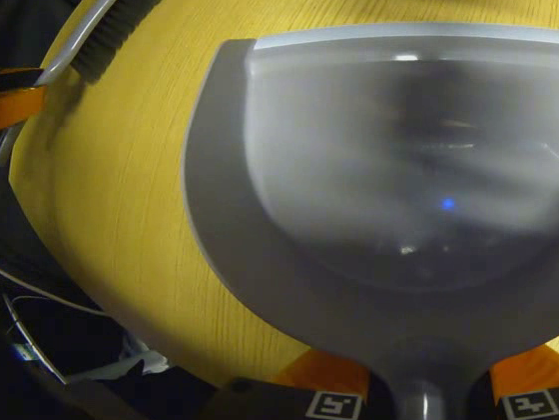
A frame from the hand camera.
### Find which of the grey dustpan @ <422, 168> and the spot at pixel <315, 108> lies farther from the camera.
The spot at pixel <315, 108>

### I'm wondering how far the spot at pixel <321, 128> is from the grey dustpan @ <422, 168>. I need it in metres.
About 0.056 metres

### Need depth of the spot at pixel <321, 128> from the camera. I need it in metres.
About 0.155 metres

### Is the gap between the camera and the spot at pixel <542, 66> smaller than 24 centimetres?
Yes

